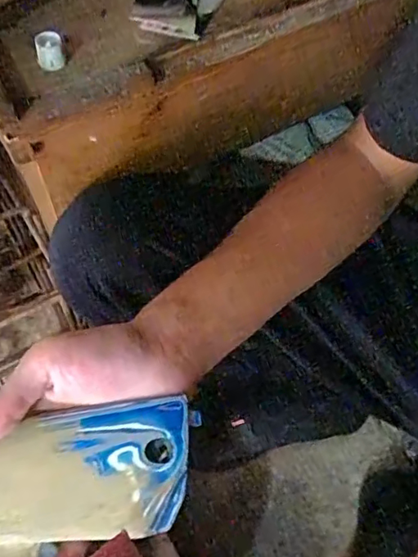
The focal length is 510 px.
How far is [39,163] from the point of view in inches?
14.31

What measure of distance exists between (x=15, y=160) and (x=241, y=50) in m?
0.180

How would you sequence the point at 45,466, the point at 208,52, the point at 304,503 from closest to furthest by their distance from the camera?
the point at 45,466
the point at 208,52
the point at 304,503

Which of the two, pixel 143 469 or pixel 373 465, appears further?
pixel 373 465

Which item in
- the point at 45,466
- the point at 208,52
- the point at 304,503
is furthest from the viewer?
the point at 304,503

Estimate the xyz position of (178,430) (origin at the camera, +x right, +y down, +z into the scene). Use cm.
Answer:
(-1.6, 8.1, 27.3)

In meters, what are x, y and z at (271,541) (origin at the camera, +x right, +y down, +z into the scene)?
(0.076, 0.324, 0.639)

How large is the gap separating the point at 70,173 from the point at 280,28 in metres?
0.189

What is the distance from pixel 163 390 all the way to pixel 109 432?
0.122 feet

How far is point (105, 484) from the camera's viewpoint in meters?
0.256

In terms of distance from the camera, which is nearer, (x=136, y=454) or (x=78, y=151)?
(x=136, y=454)

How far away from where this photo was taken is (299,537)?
643 mm

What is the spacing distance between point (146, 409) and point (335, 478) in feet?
1.596

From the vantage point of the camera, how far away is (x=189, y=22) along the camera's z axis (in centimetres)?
35.1

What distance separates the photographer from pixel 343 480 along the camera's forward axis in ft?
2.216

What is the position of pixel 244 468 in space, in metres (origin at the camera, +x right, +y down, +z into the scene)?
(0.045, 0.247, 0.671)

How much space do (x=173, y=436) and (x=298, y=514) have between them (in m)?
0.461

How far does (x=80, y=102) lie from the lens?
1.106 feet

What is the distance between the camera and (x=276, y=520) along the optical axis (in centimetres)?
65.2

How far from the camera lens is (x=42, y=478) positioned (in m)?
0.251

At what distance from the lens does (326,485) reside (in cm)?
67.3

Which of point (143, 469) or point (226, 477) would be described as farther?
point (226, 477)

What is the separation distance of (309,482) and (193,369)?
45.5cm
